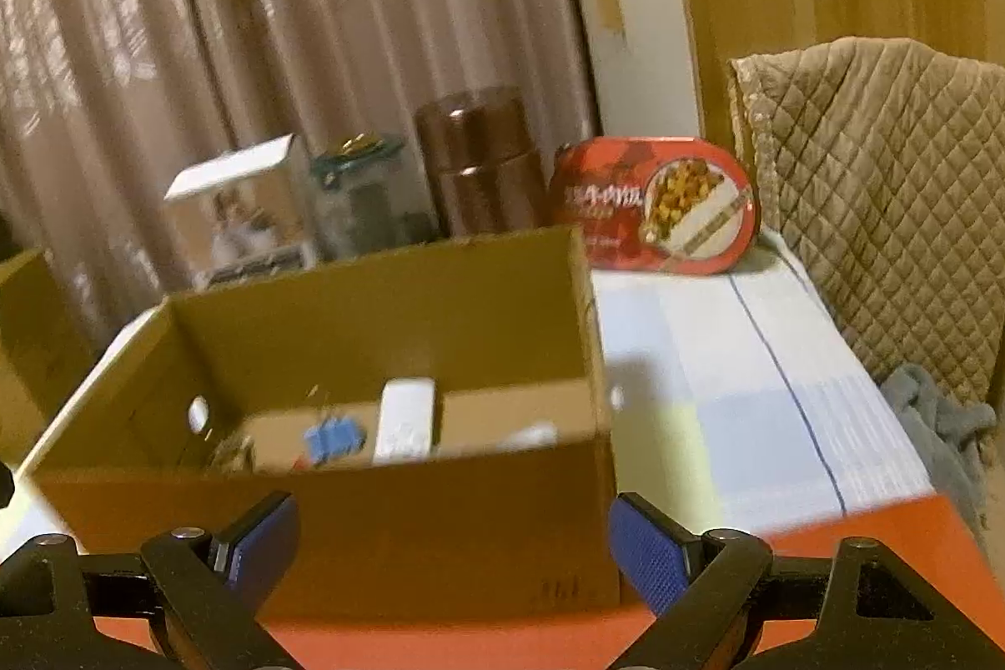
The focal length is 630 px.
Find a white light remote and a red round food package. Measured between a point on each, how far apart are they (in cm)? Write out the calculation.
White light remote: at (407, 399), depth ≈ 47.5 cm
Red round food package: at (653, 203), depth ≈ 55.8 cm
Offset across the image ≈ 28.4 cm
Depth offset = 55.8 − 47.5 = 8.3 cm
Straight-line distance = √(offset across the image² + depth offset²) = √(28.4² + 8.3²) = 29.6 cm
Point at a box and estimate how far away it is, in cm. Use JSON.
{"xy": [477, 531], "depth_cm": 27.3}
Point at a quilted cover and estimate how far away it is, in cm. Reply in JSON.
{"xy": [884, 150], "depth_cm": 54.3}
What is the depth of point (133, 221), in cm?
160.0
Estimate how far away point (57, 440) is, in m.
0.339
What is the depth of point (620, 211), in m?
0.579
